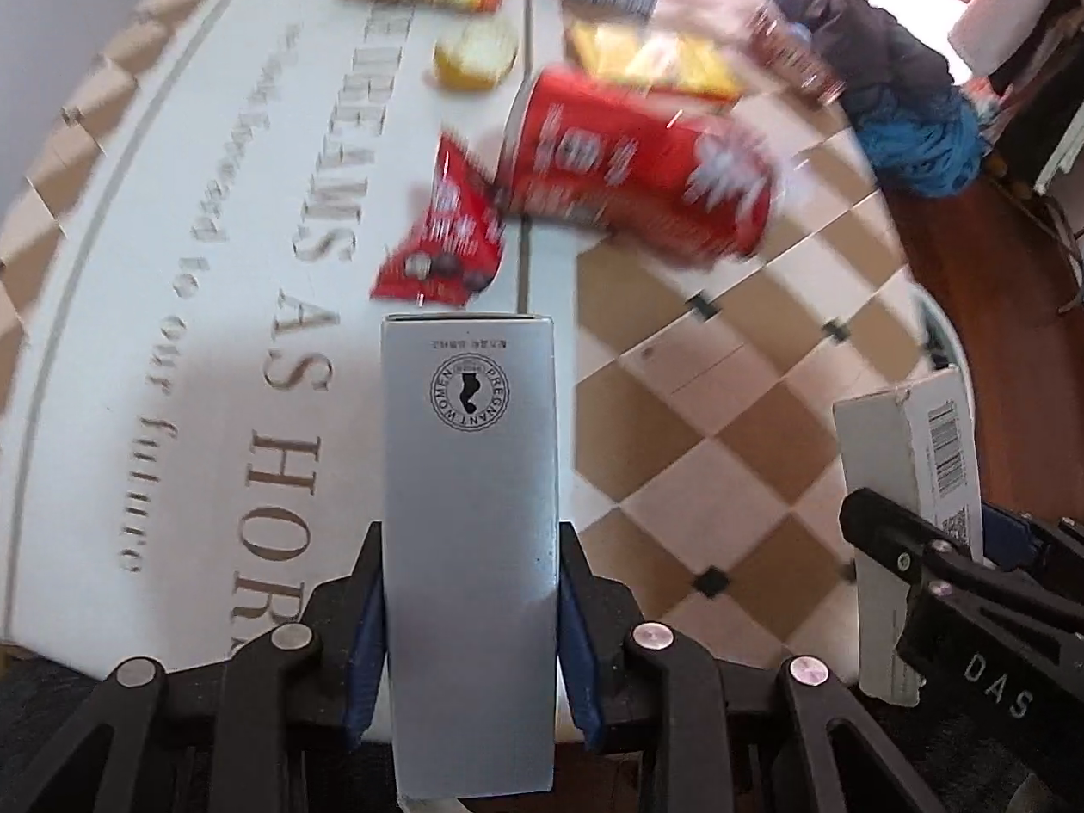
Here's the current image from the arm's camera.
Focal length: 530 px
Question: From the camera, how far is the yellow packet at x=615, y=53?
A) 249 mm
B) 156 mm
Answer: A)

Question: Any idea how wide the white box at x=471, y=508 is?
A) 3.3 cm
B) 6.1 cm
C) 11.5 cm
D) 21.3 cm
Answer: A)

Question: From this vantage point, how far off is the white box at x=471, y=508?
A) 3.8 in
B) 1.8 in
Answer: A)

